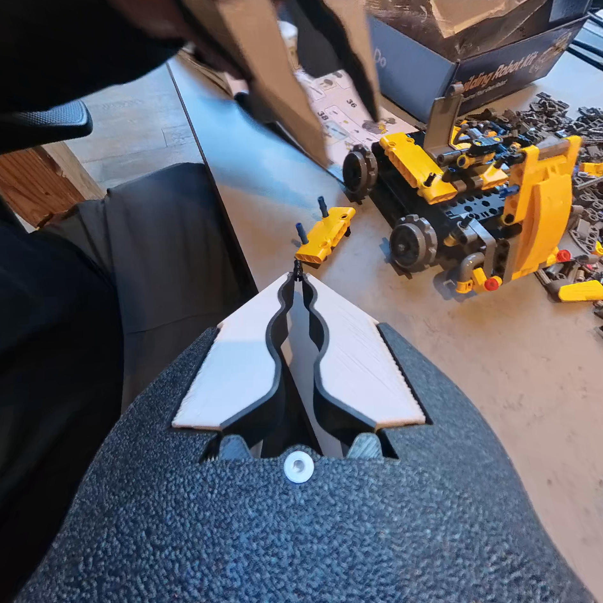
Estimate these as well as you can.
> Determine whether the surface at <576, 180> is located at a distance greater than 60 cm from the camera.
no
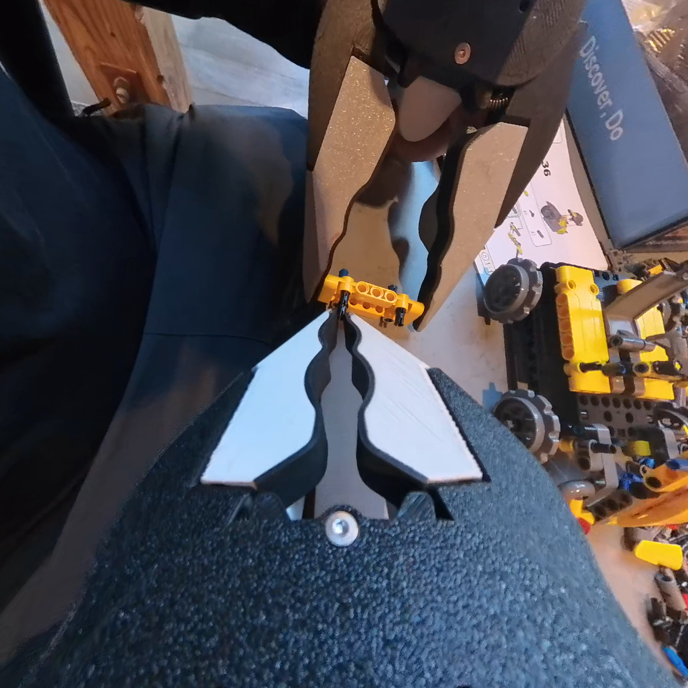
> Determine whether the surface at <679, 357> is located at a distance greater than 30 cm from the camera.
no
